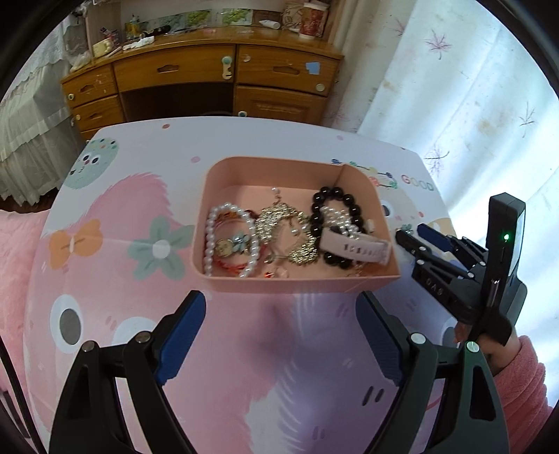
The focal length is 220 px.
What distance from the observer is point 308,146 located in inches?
11.94

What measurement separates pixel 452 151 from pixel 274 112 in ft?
2.09

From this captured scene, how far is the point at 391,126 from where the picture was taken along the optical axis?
389 millimetres

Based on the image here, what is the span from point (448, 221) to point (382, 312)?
12.80 inches

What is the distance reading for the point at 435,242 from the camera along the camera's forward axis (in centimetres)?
22.0

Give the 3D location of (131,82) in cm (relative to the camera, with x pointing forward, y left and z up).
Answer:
(50.9, 56.0, 58.5)

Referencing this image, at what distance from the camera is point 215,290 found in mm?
184

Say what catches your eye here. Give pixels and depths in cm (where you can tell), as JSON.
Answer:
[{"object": "black bead bracelet", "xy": [335, 196]}, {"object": "pearl bracelet", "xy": [209, 238]}, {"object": "gold chain", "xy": [279, 224]}, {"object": "pink watch", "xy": [352, 246], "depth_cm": 15.8}, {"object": "pink jewelry box", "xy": [289, 280], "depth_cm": 15.5}]

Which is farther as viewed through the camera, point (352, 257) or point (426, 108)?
point (426, 108)

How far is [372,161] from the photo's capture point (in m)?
0.32

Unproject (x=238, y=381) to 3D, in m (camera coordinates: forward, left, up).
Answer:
(0.153, 0.034, -0.124)

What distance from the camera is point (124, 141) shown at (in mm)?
262

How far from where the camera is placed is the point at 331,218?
20.7cm

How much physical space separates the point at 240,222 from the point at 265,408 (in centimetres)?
18.3

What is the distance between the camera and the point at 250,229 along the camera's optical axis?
20.7 cm

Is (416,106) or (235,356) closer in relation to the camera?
(235,356)

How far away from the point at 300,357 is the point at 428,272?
137 millimetres

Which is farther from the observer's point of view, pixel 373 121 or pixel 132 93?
pixel 132 93
